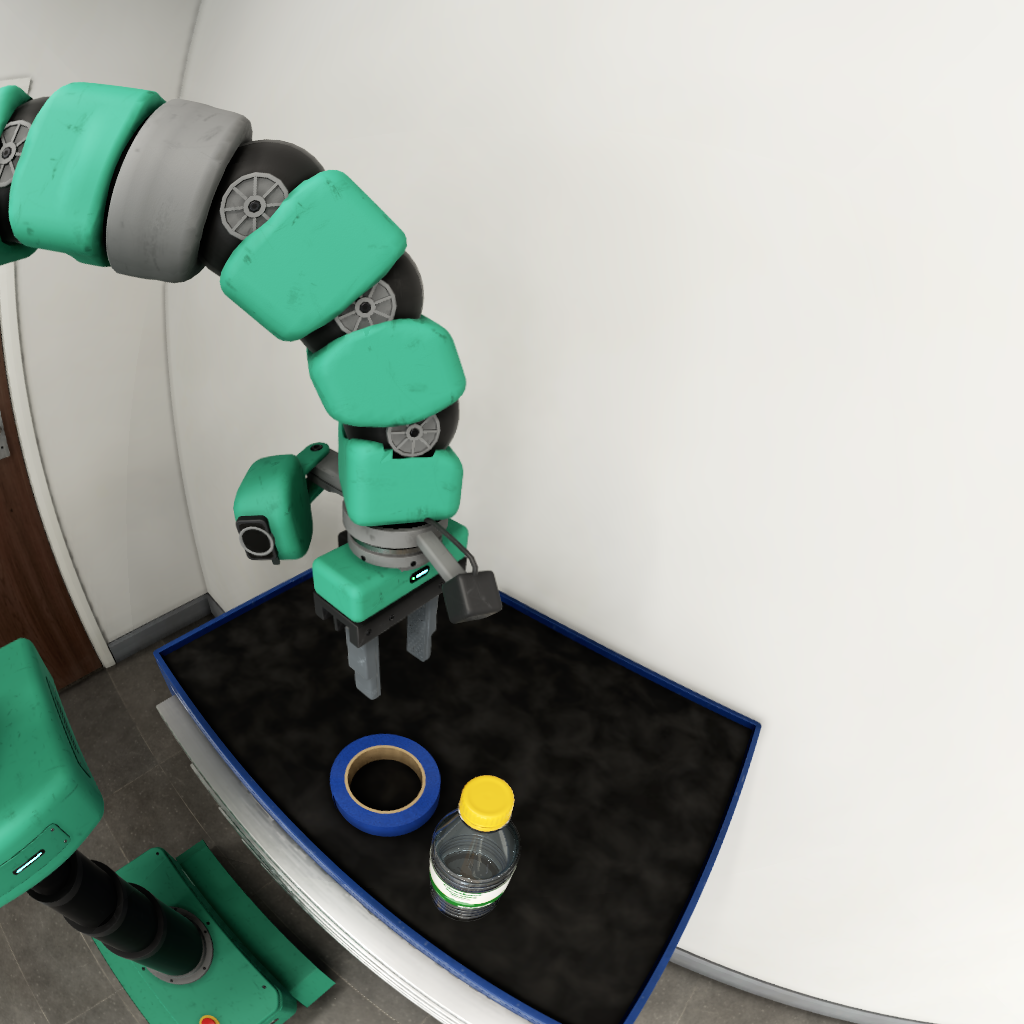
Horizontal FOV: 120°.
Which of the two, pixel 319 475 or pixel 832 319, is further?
pixel 832 319

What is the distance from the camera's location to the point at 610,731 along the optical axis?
0.550m

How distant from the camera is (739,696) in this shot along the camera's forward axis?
22.52 inches

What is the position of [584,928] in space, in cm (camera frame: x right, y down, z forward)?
(6.6, 38.2, 33.3)

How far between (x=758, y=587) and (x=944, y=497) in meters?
0.239

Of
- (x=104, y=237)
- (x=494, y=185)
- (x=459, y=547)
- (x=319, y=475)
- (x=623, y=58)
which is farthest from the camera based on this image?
(x=494, y=185)

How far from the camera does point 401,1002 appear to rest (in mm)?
751

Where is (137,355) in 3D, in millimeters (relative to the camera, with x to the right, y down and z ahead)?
(-1206, -504, 1203)

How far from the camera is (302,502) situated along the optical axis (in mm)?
304

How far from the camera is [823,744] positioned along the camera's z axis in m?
0.516

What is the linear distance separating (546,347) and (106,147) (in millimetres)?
503

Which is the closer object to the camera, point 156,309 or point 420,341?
point 420,341

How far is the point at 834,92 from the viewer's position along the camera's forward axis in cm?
27.5

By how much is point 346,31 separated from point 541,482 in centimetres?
86.9

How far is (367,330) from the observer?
0.214 metres

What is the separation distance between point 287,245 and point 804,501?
502mm

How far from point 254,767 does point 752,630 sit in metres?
0.592

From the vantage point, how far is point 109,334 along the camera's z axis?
108.9cm

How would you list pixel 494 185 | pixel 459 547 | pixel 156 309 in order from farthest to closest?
pixel 156 309, pixel 494 185, pixel 459 547

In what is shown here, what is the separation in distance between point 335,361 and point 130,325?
1.540 meters

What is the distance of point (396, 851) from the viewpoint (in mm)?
383

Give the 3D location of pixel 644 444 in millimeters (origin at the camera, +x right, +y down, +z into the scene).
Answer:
(150, -77, 540)

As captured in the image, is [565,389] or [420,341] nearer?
[420,341]
